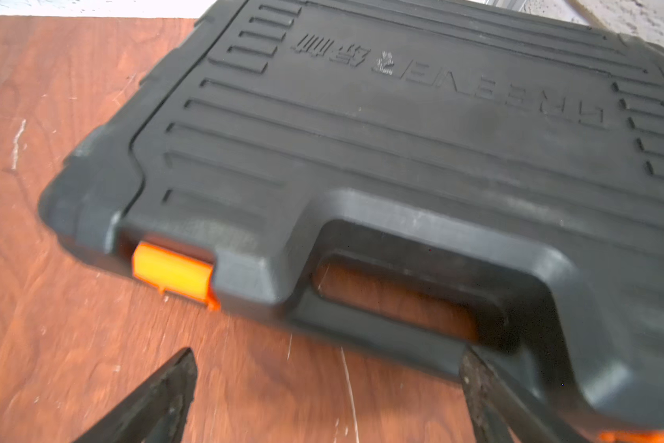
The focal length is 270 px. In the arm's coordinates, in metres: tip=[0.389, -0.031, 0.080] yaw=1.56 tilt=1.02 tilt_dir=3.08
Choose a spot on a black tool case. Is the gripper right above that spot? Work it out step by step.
Black tool case: pixel (415, 122)
Going straight down, the gripper lands at: (321, 372)
Error right in the image ≈ 0.047 m
Error up in the image ≈ 0.113 m
Image right, in the arm's axes = (cos(yaw), sin(yaw)) = (cos(1.56), sin(1.56)) = (0.011, 1.000)
Image up, in the arm's axes = (-sin(yaw), cos(yaw)) = (-1.000, 0.011)
Move = error right × image right + error up × image up = 0.047 × (0.011, 1.000) + 0.113 × (-1.000, 0.011) = (-0.112, 0.048) m
Goal = tip + move = (0.389, -0.031) + (-0.112, 0.048) = (0.277, 0.017) m
Distance to move = √((-0.112)² + 0.048²) = 0.122 m
Lined up (within 0.02 m)? 0.122 ≥ 0.02, so no
